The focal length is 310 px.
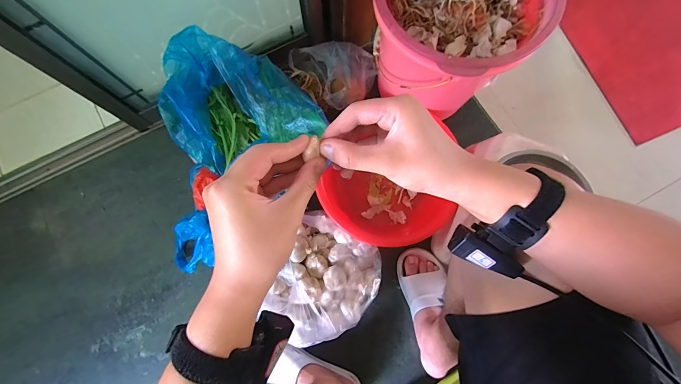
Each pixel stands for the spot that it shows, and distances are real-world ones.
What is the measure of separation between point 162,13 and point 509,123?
3.145 feet

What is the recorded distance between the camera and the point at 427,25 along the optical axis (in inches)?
23.81

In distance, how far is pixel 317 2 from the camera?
735 mm

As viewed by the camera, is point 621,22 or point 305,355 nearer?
point 305,355

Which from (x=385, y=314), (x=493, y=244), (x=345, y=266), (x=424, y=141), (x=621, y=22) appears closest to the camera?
(x=424, y=141)

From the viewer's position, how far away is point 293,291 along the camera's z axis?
2.201 feet

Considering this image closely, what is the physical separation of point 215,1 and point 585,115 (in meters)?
1.075

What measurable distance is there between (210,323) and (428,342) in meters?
0.542

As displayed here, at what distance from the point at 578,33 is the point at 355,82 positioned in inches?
31.68

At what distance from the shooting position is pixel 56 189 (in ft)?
2.752

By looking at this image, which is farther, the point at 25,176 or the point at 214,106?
the point at 25,176

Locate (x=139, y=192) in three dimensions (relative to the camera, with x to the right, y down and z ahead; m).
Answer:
(-0.543, 0.002, 0.834)

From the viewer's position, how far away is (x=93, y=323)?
774 mm

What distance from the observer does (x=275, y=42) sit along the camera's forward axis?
2.738ft

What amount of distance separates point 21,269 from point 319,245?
2.594ft

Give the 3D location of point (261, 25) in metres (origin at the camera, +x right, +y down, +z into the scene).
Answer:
(-0.195, -0.412, 0.767)

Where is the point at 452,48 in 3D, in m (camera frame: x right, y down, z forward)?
(0.217, -0.277, 0.595)

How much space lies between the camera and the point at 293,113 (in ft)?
2.207

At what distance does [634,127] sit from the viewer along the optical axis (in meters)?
0.950

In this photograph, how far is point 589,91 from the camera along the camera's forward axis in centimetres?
96.9

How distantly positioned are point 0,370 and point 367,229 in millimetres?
946

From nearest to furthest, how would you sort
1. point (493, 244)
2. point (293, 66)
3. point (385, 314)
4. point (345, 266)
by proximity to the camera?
point (493, 244) → point (345, 266) → point (385, 314) → point (293, 66)

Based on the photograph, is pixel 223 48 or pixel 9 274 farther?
pixel 9 274
